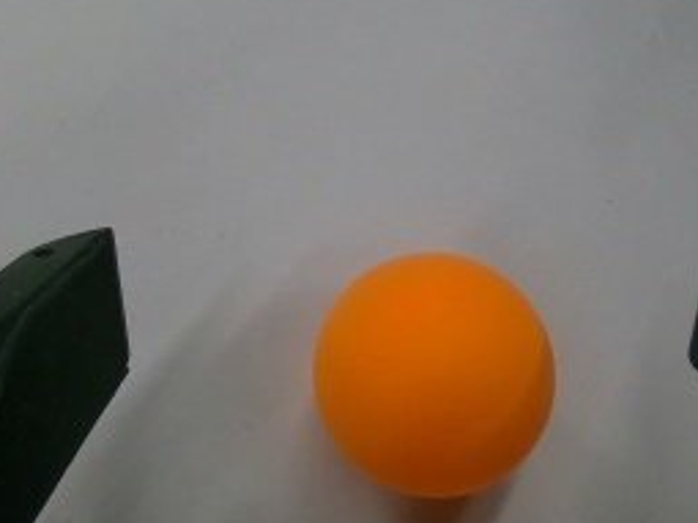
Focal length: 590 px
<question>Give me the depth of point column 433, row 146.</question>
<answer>0.150 m</answer>
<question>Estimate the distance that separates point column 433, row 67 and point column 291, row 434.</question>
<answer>0.106 m</answer>
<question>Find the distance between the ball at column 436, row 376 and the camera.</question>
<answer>0.086 m</answer>
